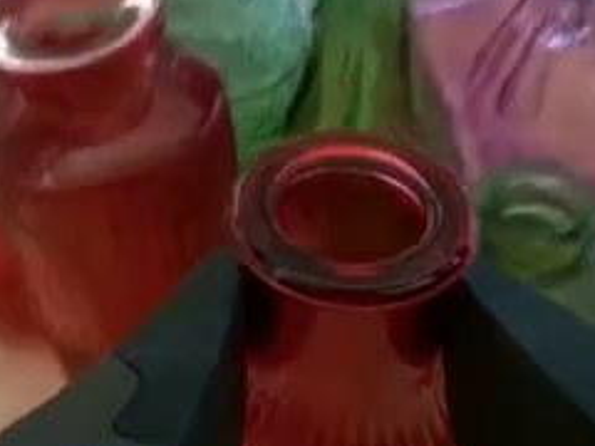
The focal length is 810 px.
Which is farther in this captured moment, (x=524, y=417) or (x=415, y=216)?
(x=415, y=216)

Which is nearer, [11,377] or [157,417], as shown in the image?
[157,417]

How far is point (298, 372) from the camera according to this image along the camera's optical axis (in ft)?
0.327

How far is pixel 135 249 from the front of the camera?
16.7 cm

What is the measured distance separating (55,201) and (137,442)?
0.106m

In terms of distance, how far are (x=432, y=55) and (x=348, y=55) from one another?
42 millimetres

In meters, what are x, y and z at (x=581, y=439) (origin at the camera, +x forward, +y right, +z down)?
(0.068, 0.023, 0.017)

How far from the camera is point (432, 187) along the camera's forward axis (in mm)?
100

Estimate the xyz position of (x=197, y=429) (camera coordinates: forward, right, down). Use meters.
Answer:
(0.064, -0.008, 0.016)

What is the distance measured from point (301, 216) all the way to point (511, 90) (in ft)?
0.511

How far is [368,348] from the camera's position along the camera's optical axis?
0.095 m

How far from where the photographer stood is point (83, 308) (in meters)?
0.178

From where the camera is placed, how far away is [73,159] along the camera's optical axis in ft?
0.503

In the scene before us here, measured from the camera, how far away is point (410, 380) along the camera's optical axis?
0.101m

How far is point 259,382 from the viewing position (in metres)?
0.103

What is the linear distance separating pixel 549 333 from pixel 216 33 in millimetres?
167

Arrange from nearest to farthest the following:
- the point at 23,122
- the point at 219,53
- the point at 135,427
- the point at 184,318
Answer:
the point at 135,427 < the point at 184,318 < the point at 23,122 < the point at 219,53
